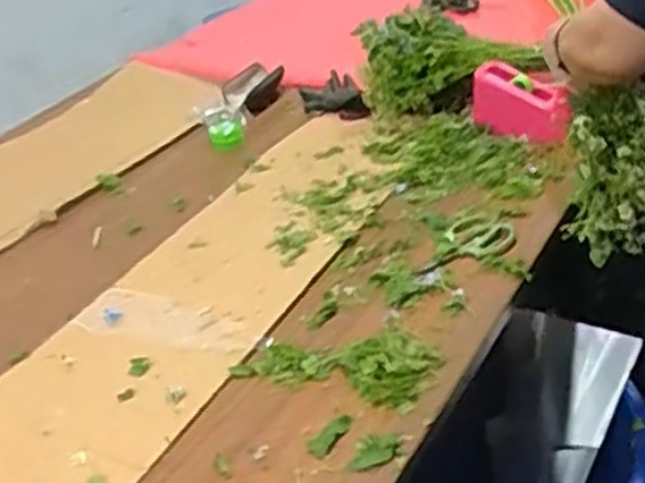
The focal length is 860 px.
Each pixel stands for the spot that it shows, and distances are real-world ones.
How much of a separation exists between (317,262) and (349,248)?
0.064 m

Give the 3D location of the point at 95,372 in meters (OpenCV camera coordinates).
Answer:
(-0.289, 0.168, 1.105)

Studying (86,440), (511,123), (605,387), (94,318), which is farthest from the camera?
(511,123)

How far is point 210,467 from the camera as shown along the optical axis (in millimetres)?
933

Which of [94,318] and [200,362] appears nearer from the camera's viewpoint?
[200,362]

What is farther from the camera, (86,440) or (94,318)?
(94,318)

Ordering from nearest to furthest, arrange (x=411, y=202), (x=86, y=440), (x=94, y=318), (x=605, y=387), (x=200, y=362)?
(x=86, y=440) → (x=200, y=362) → (x=94, y=318) → (x=605, y=387) → (x=411, y=202)

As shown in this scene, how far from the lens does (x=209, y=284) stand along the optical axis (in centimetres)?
130.3

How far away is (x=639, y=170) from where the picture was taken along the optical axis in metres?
1.148

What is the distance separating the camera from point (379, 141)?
187.7cm

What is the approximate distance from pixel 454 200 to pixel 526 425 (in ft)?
1.350

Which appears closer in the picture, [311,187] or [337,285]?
[337,285]

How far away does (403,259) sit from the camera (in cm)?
132.7

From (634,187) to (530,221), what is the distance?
0.269m

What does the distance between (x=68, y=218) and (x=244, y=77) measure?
893 mm

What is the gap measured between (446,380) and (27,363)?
21.57 inches

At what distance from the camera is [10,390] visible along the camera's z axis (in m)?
1.089

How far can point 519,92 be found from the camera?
6.076 ft

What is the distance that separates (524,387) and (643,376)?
197 mm

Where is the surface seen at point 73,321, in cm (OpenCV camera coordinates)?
(-34.8, 11.2, 121.0)

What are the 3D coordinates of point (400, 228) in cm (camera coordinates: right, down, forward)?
(13.1, -2.2, 143.2)

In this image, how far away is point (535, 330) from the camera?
1.492 meters

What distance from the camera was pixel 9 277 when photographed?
4.603 ft
